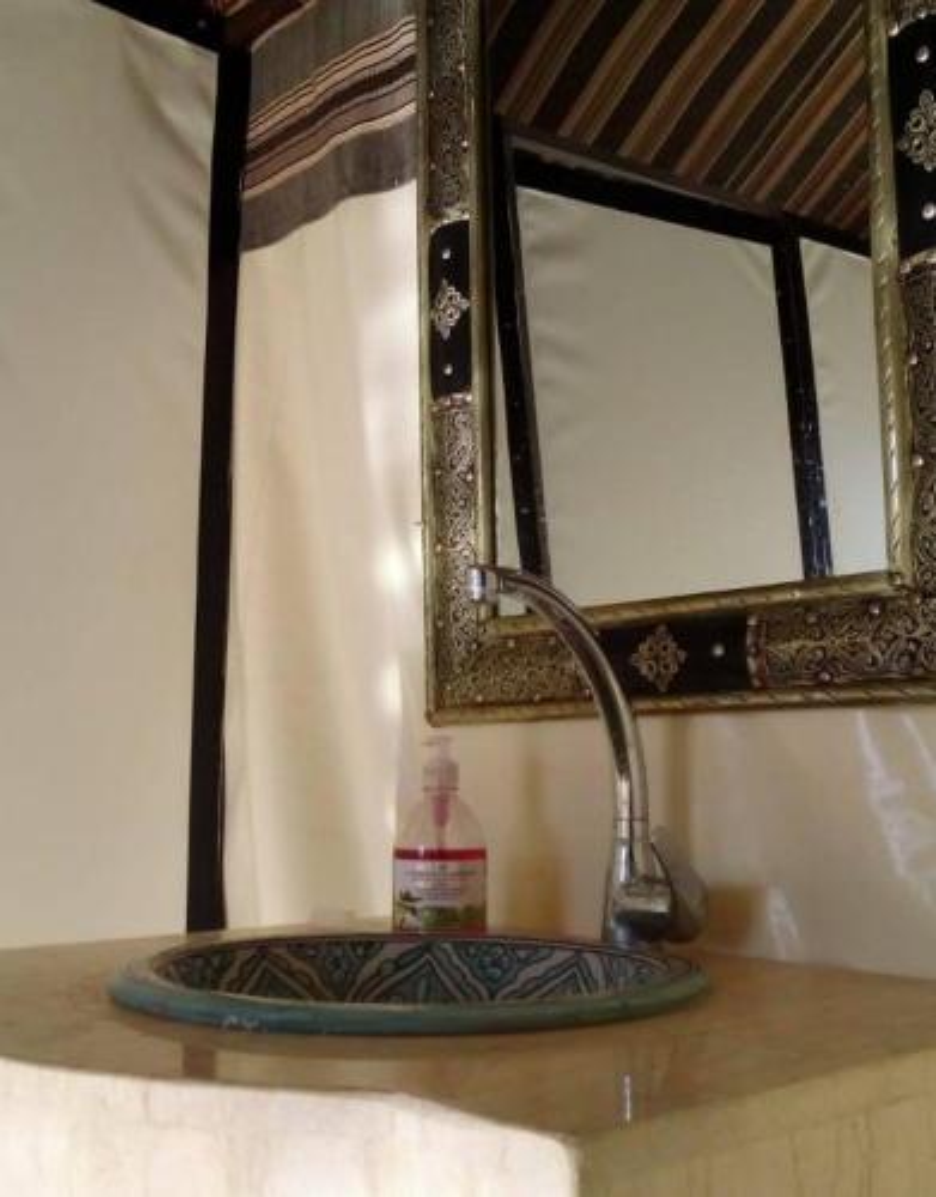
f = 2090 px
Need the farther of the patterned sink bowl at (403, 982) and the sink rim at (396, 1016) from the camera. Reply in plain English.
The patterned sink bowl is further away.

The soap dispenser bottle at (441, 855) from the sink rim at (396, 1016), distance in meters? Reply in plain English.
approx 0.40 m

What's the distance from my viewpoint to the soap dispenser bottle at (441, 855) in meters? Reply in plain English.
I'd say 1.74 m.

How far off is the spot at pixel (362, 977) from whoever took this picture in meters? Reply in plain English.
It's about 1.70 m away.

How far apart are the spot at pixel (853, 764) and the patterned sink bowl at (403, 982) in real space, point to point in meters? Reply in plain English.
Approximately 0.40 m.

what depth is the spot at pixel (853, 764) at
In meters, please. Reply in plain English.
It's about 1.62 m away.

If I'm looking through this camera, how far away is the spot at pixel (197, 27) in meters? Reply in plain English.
Looks like 2.32 m.

